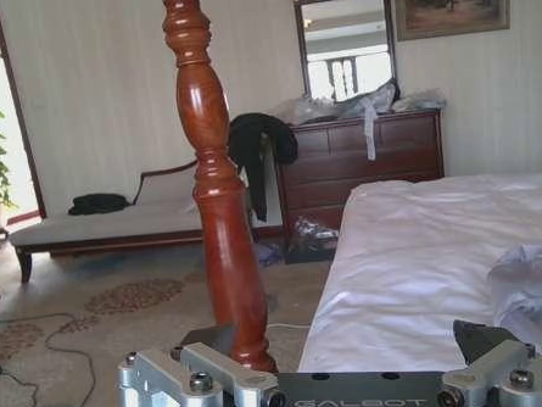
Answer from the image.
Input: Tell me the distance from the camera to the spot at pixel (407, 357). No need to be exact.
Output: 0.5 metres
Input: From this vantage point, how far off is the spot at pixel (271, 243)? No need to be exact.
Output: 3.7 metres
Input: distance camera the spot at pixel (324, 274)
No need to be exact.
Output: 2.9 metres
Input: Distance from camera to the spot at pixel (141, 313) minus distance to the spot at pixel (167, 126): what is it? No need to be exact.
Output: -1.4 metres
